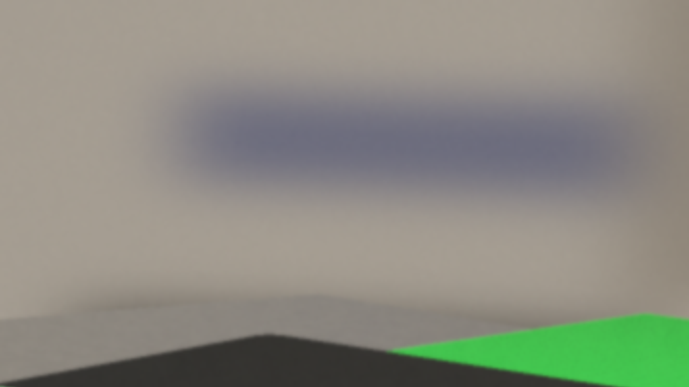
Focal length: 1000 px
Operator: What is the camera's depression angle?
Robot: 1°
